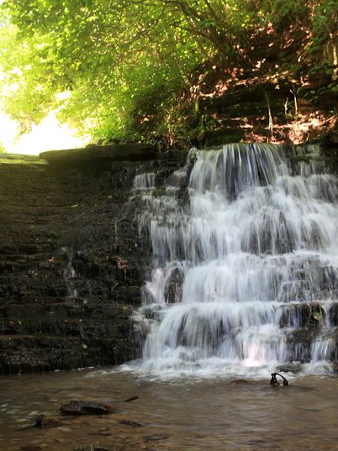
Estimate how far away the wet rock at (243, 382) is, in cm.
489.1
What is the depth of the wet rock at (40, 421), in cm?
347.1
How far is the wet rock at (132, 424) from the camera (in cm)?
347.3
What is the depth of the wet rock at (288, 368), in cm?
550.4
